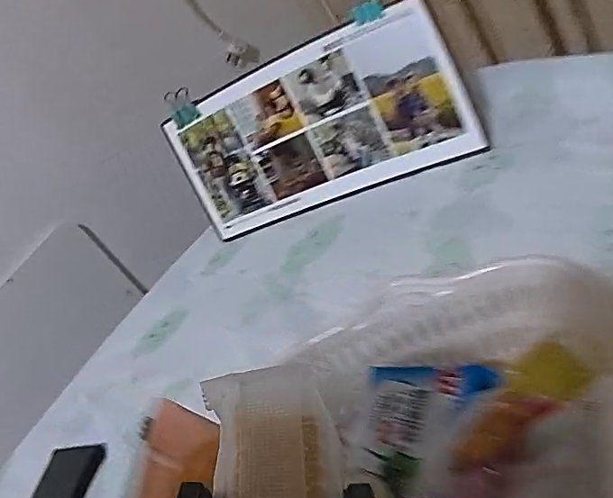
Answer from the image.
### What's the depth of the spot at (431, 201) in this frame (cm)? Format: JSON
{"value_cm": 42.8}

### From the camera's point of view, is the spot at (153, 210) or the spot at (251, 194) farther away? Format: JSON
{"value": "spot at (153, 210)"}

### Tell me the distance between the spot at (449, 9) and the spot at (159, 248). Report lengths in cm. Format: JSON
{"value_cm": 71.2}

### Please report the distance between the lens and the spot at (333, 83). Report lengths in cm. Format: JSON
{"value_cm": 47.3}

### Estimate, in the real 3D scene, the distance from the spot at (153, 210) to the spot at (251, 194). Report lengths in cm. Format: JSON
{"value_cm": 54.4}

### Which has the larger depth value, the spot at (116, 433) or the spot at (449, 9)? Format: JSON
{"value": "spot at (449, 9)"}

### How far is the spot at (431, 201) away from the spot at (116, 433) (cm)? Format: JSON
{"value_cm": 31.1}

